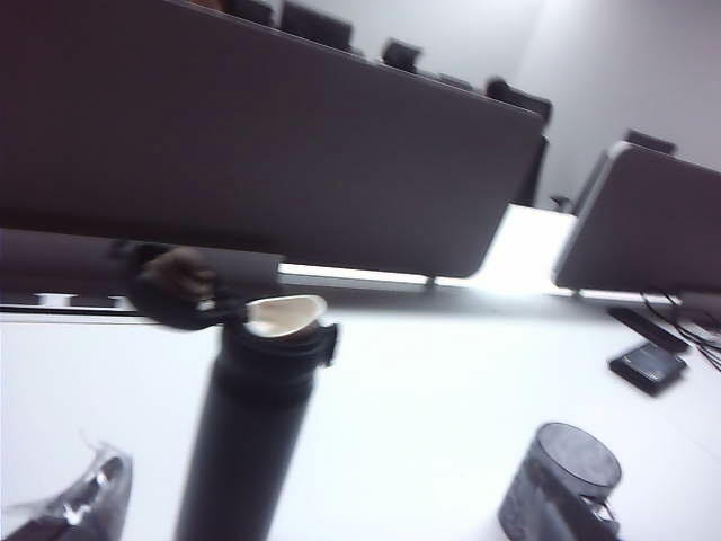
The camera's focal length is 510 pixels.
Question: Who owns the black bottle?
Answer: Can't tell from the photo

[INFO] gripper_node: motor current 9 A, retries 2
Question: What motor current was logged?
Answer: 9 A

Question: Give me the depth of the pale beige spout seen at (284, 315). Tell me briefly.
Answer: Maybe 11.9 inches.

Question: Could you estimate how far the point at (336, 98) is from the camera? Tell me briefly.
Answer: Looks like 27.2 inches.

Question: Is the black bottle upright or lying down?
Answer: Upright

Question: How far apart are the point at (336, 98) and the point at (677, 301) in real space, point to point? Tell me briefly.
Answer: About 40.4 inches apart.

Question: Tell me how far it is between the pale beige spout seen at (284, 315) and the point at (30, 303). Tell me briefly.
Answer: Looks like 17.1 inches.

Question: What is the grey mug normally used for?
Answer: Holding drinks

